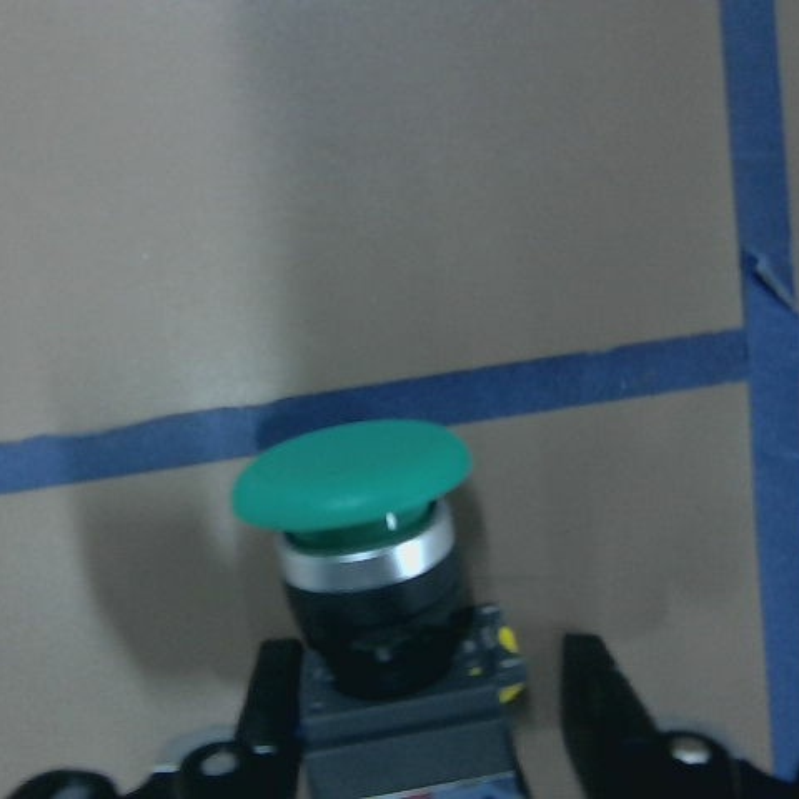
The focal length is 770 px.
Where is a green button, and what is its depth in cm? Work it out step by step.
Pixel: (363, 475)
Edges: (239, 514), (466, 449)
Apparent size = sqrt((466 - 239)^2 + (514 - 449)^2) = 236 px
True size: about 3.7 cm
Distance from the camera = focal length * true size / apparent size = 770 * 3.7 / 236 = 12.1 cm
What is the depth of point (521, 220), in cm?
13.9
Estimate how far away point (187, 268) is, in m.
0.139
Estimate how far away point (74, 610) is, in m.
0.148
